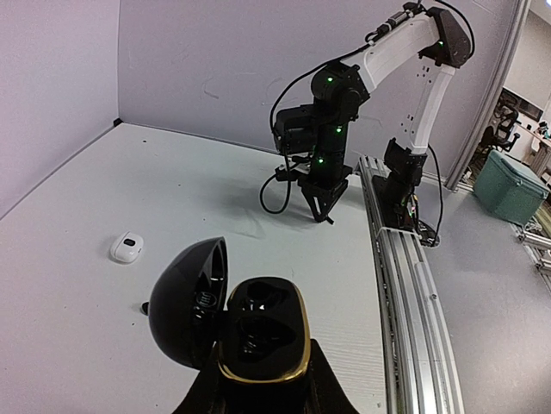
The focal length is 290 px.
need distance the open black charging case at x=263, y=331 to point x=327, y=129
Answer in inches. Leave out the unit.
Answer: 16.0
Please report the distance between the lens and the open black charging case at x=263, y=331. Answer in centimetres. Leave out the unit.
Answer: 7.8
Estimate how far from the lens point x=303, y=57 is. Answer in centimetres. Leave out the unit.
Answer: 66.4
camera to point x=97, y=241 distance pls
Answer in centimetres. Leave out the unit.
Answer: 42.7
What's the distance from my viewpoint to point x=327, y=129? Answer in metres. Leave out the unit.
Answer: 0.445
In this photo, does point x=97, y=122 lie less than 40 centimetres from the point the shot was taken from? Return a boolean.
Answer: False
